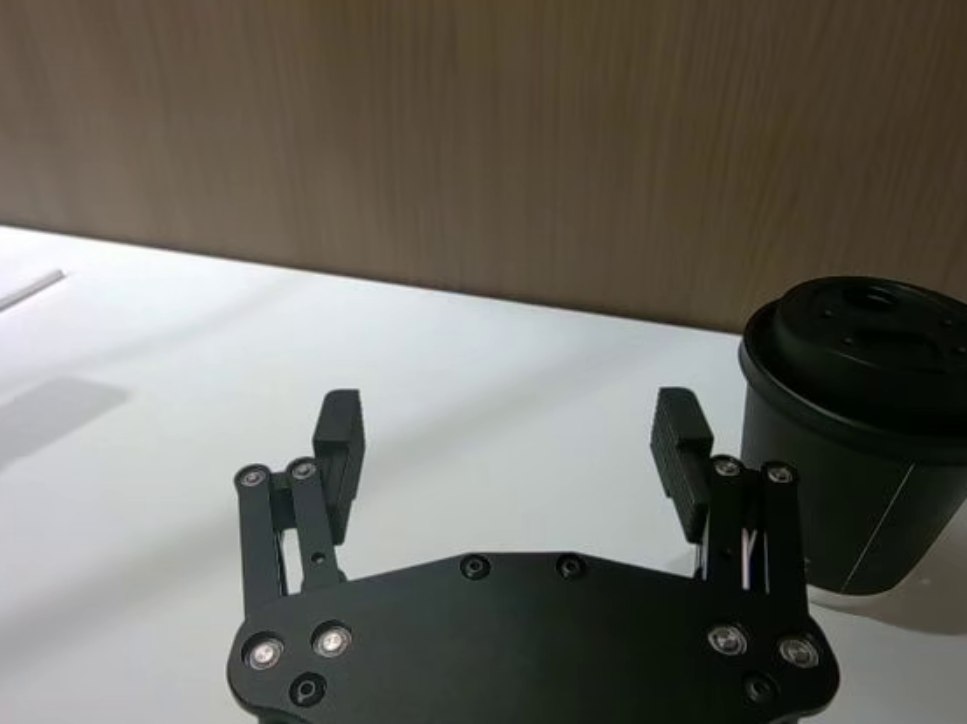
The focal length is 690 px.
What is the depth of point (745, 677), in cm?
10.5
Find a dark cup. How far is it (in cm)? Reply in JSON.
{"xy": [883, 392], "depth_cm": 19.9}
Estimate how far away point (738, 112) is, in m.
0.354
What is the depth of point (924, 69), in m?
0.318
